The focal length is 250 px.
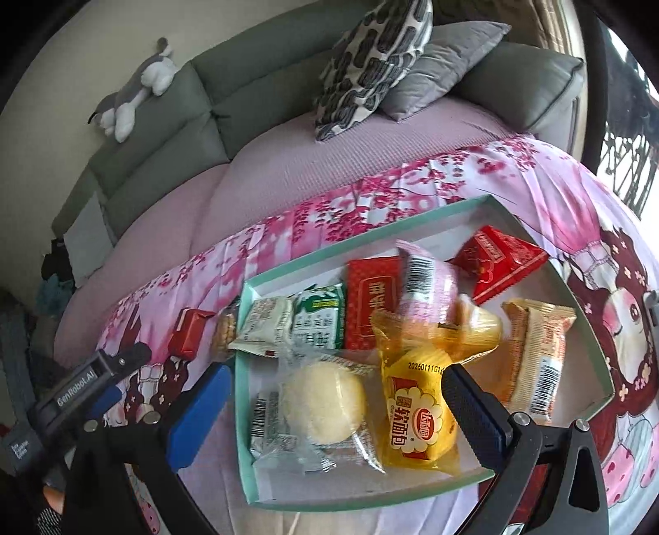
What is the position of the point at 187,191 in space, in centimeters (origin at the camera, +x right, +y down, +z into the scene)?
(-51.7, -34.8, 73.7)

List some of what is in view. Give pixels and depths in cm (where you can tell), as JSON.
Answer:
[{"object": "white pack", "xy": [265, 323], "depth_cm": 22.5}, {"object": "clear-wrapped pale bun", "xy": [323, 401]}, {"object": "red flat pack", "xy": [372, 303], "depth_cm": 22.2}, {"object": "red packet", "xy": [190, 332], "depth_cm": 28.2}, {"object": "yellow cake pack", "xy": [416, 416], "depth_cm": 12.2}, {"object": "pink pack", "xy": [428, 284], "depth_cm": 17.5}]

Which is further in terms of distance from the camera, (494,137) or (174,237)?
(174,237)

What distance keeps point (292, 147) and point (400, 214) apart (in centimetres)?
35.5

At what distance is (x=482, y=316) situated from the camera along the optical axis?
151mm

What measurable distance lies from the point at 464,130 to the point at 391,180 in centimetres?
21.3

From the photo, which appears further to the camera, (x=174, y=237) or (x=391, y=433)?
(x=174, y=237)

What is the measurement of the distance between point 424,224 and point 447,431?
0.197 metres

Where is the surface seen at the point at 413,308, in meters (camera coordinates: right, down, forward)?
(0.055, 0.013, 0.168)

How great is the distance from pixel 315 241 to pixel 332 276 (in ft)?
0.218

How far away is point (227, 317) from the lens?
246 mm

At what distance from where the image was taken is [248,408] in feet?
0.661

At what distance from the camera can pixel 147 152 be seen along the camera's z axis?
762mm

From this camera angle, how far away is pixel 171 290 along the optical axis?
0.389 m

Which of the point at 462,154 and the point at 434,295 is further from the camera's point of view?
the point at 462,154

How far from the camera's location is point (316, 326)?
0.212m

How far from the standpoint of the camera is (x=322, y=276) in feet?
0.906

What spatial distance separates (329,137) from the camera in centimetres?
44.9
